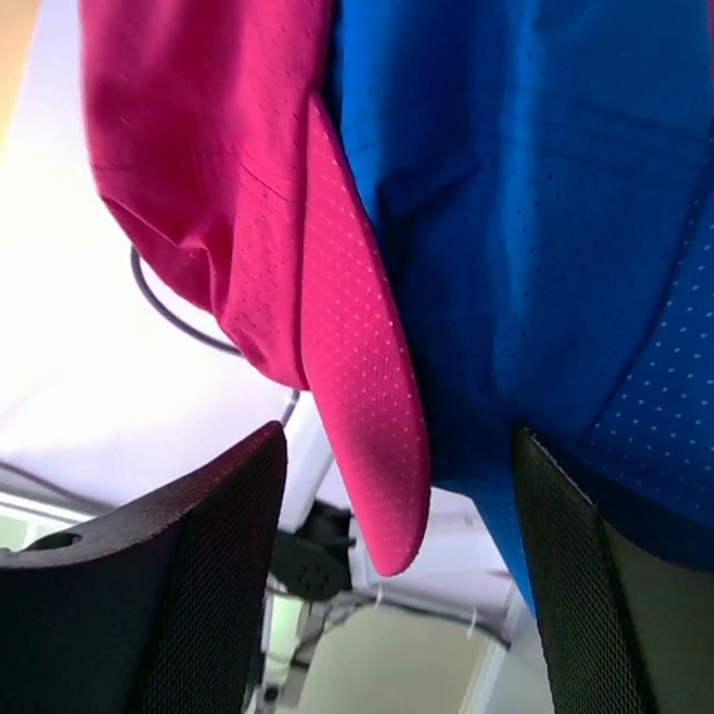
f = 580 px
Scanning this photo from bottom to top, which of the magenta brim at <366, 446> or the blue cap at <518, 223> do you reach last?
The blue cap

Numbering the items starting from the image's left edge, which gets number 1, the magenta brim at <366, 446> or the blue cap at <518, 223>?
The magenta brim

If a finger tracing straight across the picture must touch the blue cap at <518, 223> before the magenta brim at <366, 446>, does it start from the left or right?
Right

